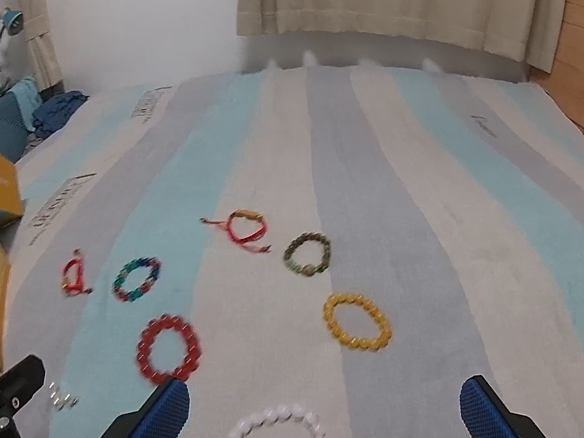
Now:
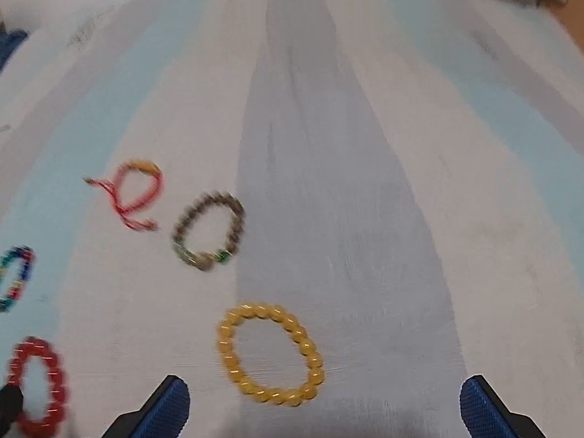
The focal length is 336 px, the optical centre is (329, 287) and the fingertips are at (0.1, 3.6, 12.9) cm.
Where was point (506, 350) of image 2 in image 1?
[505, 320]
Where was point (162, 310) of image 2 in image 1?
[282, 298]
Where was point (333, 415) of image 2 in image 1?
[400, 355]
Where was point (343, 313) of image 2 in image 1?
[399, 297]
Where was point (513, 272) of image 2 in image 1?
[505, 276]
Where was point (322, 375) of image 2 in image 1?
[390, 332]
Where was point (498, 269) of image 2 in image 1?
[495, 275]
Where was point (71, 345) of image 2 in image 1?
[206, 320]
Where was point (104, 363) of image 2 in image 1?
[237, 330]
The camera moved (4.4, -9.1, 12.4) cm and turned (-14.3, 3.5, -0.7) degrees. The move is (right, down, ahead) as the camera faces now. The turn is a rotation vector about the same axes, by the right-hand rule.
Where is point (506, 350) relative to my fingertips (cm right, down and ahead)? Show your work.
Match in image 1: (505, 320)
Lens distortion: noticeable, but triangulation still works here
Without the rotation = (505, 320) rotated by (14.3, -3.5, 0.7) degrees = (481, 238)
Disparity in y = 238 − 350 = -112 px
Pixels from centre = 238 − 287 = -49 px
Depth = (focal length × move down − pixels from centre × move ahead) ÷ disparity = (336 × (-9.1) − (-49) × 12.4) ÷ (-112) = (-3057.6 − (-607.6)) ÷ (-112) = -2450 ÷ (-112) = 21.9 cm
Right of the camera ≈ 13.1 cm
Down from the camera ≈ 4.6 cm
From the fingertips = (right, down, depth) − fingertips = (13.1, 4.6, 21.9) − (0.1, 3.6, 12.9) = (13.0, 1.0, 9.0) cm
Between the fingers? no
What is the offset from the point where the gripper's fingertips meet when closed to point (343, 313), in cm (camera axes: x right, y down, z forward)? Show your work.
Match in image 1: (399, 297)
Lens distortion: small
Without the rotation = (399, 297) rotated by (14.3, -3.5, 0.7) degrees = (380, 213)
Disparity in y = 213 − 313 = -100 px
Pixels from centre = 213 − 287 = -74 px
Depth = (focal length × move down − pixels from centre × move ahead) ÷ disparity = (336 × (-9.1) − (-74) × 12.4) ÷ (-100) = (-3057.6 − (-917.6)) ÷ (-100) = -2140 ÷ (-100) = 21.4 cm
Right of the camera = (x − centre x) × depth ÷ focal length = (343 − 329) × 21.4 ÷ 336 = 0.9 cm
Down from the camera = (y − centre y) × depth ÷ focal length = (313 − 287) × 21.4 ÷ 336 = 1.7 cm
From the fingertips = (right, down, depth) − fingertips = (0.9, 1.7, 21.4) − (0.1, 3.6, 12.9) = (0.8, -1.9, 8.5) cm
Between the fingers? no
